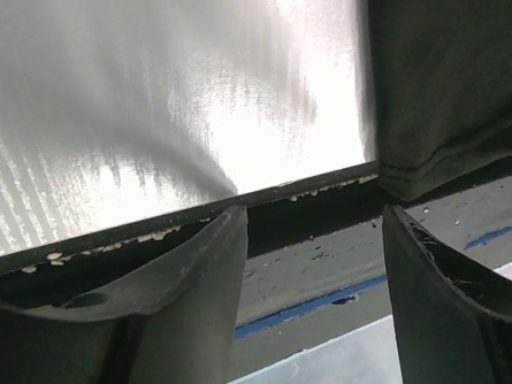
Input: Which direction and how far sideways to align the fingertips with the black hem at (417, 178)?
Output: 3.6 centimetres right.
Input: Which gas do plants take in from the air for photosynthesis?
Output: Plants take in carbon dioxide for photosynthesis.
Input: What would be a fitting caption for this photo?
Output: A dark gripper reaches toward the stitched edge of a piece of dark cloth beside a shiny metallic surface.
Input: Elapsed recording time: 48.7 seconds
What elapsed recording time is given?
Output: 48.7 seconds
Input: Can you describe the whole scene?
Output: Two dark gripper fingers point up from the bottom of the view toward a worn, chipped edge. A shiny, brushed silver surface fills the upper left, and dark fabric with a stitched edge hangs at the upper right. Below the edge is a grey strip with a thin blue stripe along it.
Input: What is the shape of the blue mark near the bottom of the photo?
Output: It is a thin, straight stripe running diagonally, with some breaks in it.
